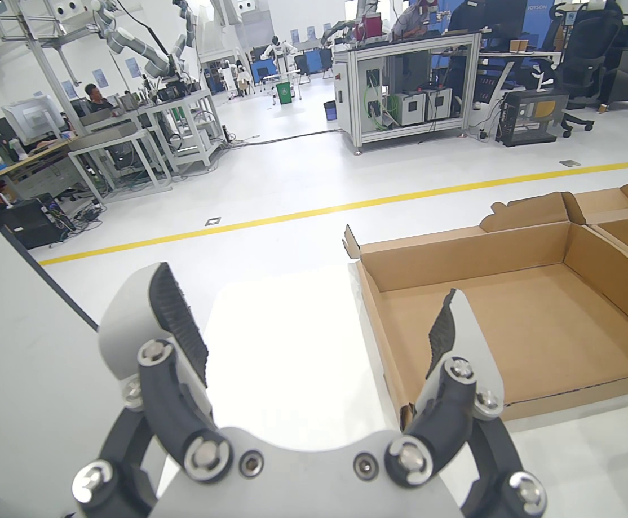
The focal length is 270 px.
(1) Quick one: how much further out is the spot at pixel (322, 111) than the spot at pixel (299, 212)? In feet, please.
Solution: 8.2
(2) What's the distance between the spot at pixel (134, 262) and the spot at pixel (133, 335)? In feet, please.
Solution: 7.7
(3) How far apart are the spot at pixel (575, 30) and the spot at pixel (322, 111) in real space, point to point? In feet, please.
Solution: 10.8
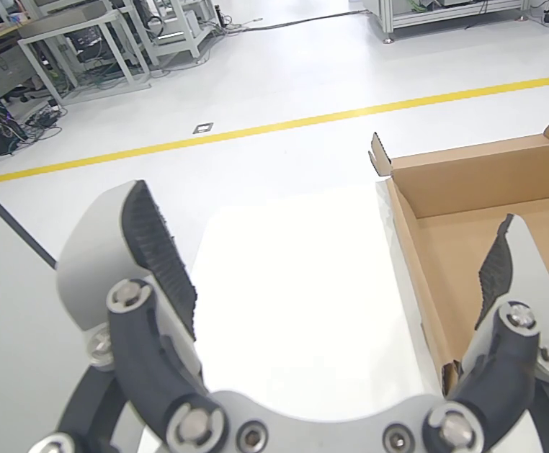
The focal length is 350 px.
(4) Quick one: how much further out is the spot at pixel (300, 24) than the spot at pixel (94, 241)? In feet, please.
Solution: 11.5
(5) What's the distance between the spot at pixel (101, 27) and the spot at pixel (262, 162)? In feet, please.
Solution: 7.8
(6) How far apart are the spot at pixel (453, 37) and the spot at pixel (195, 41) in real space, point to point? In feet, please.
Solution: 8.1
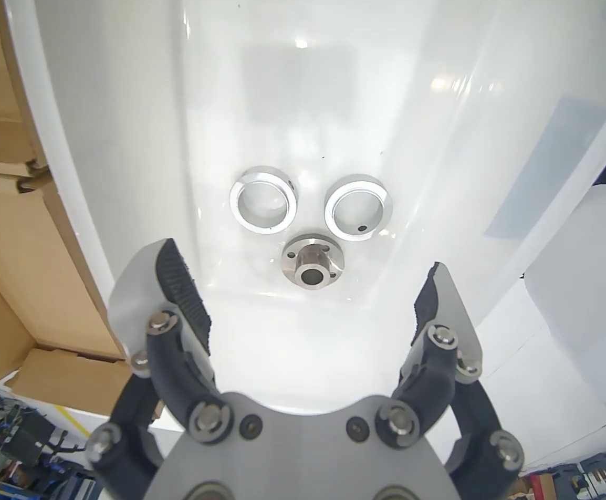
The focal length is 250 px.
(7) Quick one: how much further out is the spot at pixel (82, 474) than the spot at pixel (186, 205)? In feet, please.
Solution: 9.1
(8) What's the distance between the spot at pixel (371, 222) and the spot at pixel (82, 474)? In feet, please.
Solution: 16.8
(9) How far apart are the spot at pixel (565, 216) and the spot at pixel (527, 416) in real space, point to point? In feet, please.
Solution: 9.2
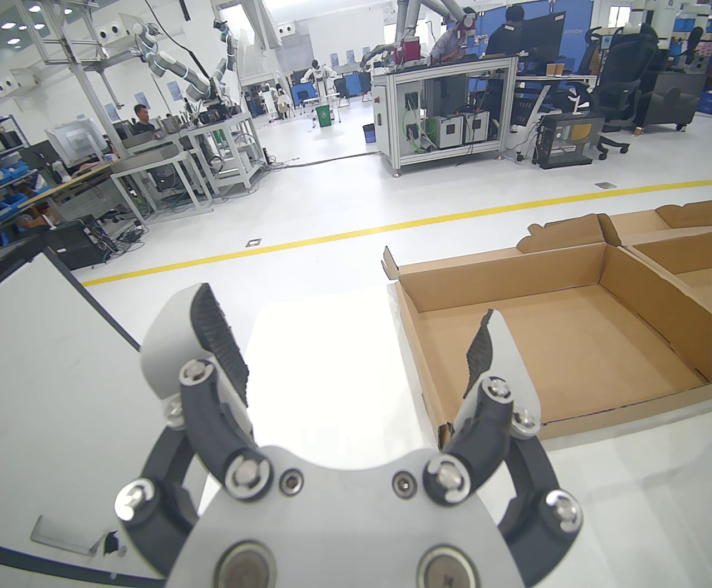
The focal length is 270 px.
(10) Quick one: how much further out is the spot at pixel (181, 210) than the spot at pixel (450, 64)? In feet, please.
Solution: 3.2
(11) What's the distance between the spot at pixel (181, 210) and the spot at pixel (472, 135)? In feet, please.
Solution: 11.8
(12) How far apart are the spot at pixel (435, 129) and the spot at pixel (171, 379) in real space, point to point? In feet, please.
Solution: 11.2
